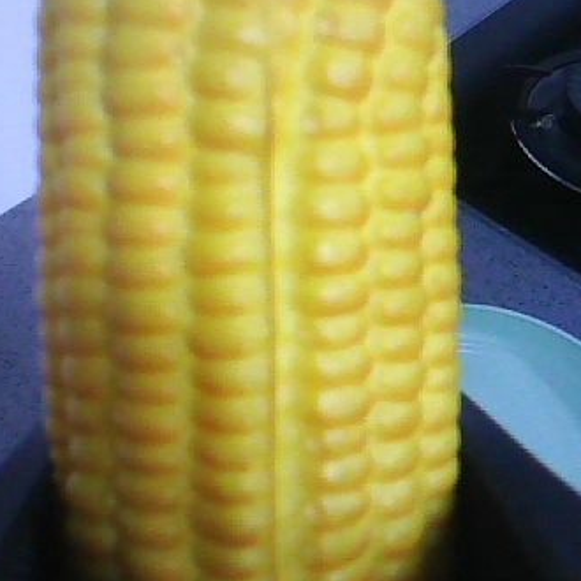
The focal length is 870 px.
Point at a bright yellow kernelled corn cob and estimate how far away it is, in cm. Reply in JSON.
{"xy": [249, 293], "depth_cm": 8.5}
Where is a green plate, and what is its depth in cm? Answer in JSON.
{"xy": [539, 381], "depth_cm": 47.0}
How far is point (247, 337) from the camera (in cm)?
8.5
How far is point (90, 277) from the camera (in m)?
0.09
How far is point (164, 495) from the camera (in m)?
0.09
